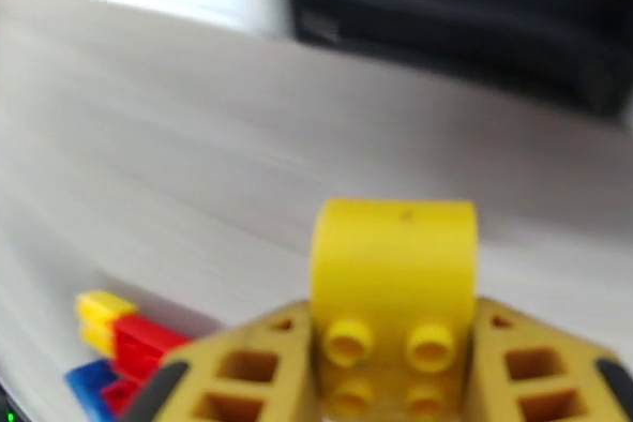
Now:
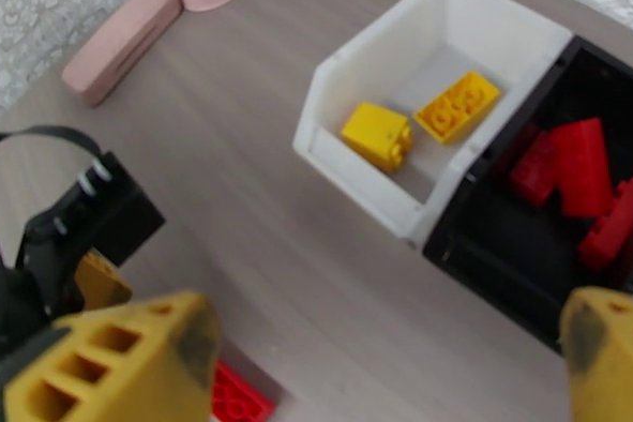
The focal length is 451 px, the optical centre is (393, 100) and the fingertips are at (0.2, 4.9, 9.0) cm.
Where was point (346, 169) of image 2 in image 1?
out of view
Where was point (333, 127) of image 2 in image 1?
out of view
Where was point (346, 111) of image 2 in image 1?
out of view
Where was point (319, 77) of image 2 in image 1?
out of view
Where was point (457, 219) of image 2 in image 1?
out of view
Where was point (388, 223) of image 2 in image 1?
[229, 21]
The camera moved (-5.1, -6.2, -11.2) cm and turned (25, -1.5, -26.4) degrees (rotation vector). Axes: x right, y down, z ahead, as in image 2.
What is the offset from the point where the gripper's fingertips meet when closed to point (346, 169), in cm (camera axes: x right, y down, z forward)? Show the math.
Same point in image 1: out of view, so can't triangulate
Estimated depth ≈ 29.7 cm
Right of the camera = (x - centre x) * depth / focal length = (346 - 393) * 29.7 / 451 = -3.1 cm
Down from the camera = (y - centre y) * depth / focal length = (169 - 100) * 29.7 / 451 = 4.5 cm
From the fingertips = (right, down, depth) - fingertips = (-3.1, 4.5, 29.7) - (0.2, 4.9, 9.0) = (-3.3, -0.4, 20.7) cm
Between the fingers? no
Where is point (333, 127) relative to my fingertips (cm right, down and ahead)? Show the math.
Same point in image 1: out of view, so can't triangulate
Estimated depth ≈ 33.1 cm
Right of the camera = (x - centre x) * depth / focal length = (333 - 393) * 33.1 / 451 = -4.4 cm
Down from the camera = (y - centre y) * depth / focal length = (127 - 100) * 33.1 / 451 = 2.0 cm
From the fingertips = (right, down, depth) - fingertips = (-4.4, 2.0, 33.1) - (0.2, 4.9, 9.0) = (-4.6, -2.9, 24.1) cm
Between the fingers? no
